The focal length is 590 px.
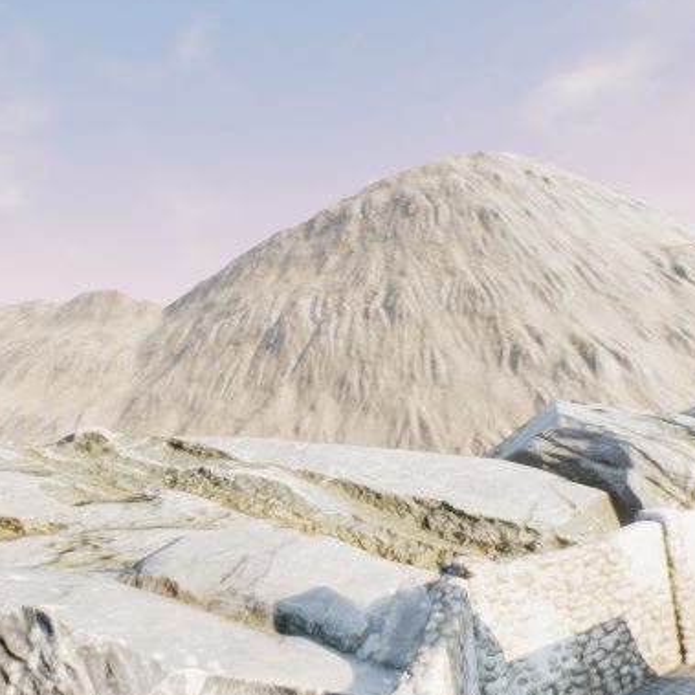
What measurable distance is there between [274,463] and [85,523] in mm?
5610

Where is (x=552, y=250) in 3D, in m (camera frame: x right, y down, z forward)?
(22.98, -10.84, 70.94)

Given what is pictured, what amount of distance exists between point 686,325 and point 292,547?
58.0 metres

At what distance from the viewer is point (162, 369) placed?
239 feet

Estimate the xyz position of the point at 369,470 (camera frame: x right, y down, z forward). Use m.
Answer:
(0.56, 3.58, 16.92)

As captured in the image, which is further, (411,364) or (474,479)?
(411,364)

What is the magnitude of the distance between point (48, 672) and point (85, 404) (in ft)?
226

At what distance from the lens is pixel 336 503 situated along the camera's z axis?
592 inches

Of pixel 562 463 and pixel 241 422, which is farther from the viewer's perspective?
pixel 241 422

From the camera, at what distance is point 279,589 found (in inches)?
346

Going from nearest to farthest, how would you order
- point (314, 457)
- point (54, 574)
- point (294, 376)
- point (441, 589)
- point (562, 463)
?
point (54, 574) < point (441, 589) < point (314, 457) < point (562, 463) < point (294, 376)

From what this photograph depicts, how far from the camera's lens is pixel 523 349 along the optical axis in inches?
2152

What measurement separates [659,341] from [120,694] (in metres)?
58.6

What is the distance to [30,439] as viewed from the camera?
5951 centimetres

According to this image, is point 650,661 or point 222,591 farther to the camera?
point 650,661

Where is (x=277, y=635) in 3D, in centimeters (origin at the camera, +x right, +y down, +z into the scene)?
(-100, 406, 800)

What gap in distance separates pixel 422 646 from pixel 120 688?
11.8ft

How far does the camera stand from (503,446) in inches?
1136

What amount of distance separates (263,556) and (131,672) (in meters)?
3.75

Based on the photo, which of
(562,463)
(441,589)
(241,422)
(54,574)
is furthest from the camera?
(241,422)

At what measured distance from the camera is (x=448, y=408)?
5043cm

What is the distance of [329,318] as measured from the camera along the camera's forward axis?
216 feet

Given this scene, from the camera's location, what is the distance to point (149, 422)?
5925 cm
